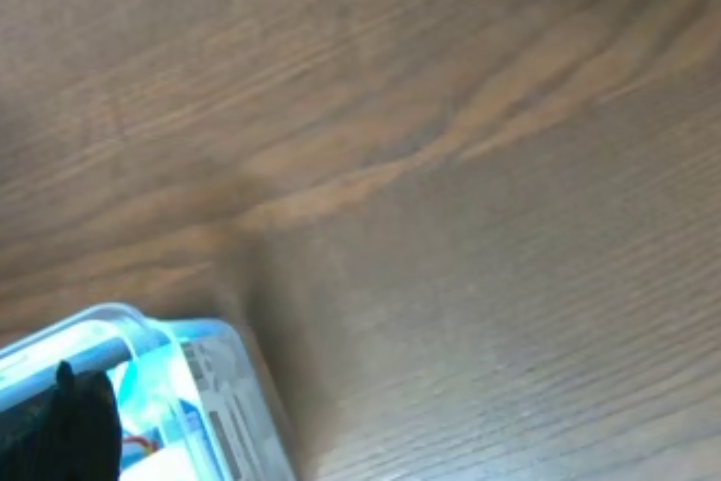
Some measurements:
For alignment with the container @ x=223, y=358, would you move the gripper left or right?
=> Left.
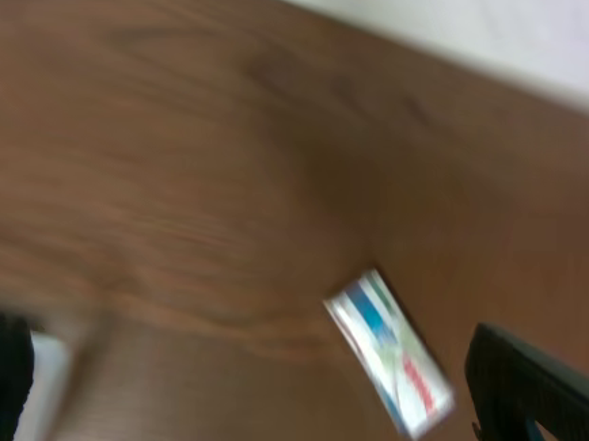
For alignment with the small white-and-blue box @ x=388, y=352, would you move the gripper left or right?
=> Right.
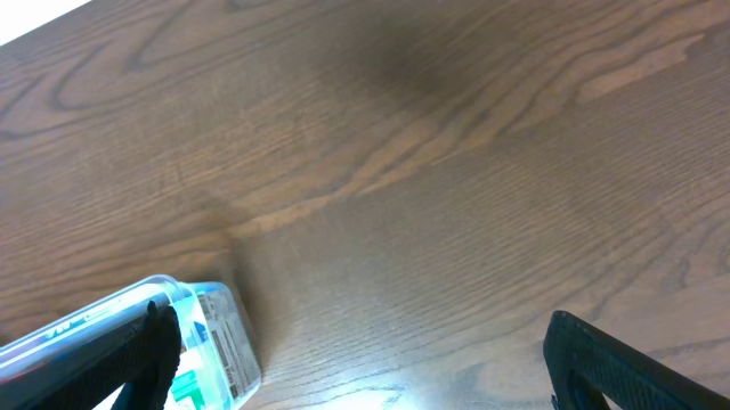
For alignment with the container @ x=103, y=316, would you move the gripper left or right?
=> Left.
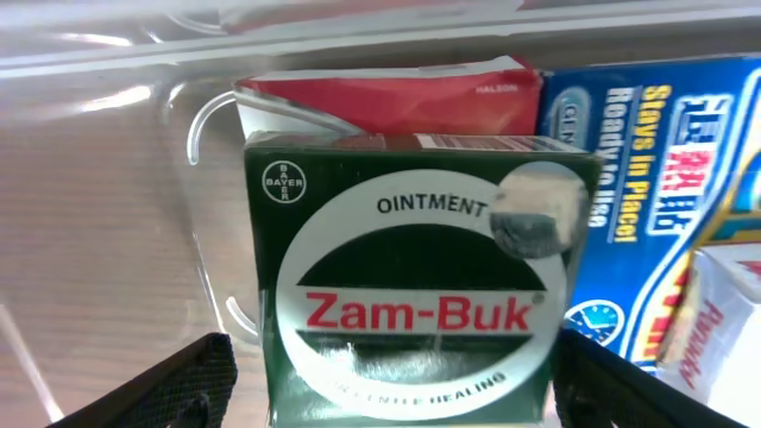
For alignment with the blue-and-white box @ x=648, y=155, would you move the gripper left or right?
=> Right.
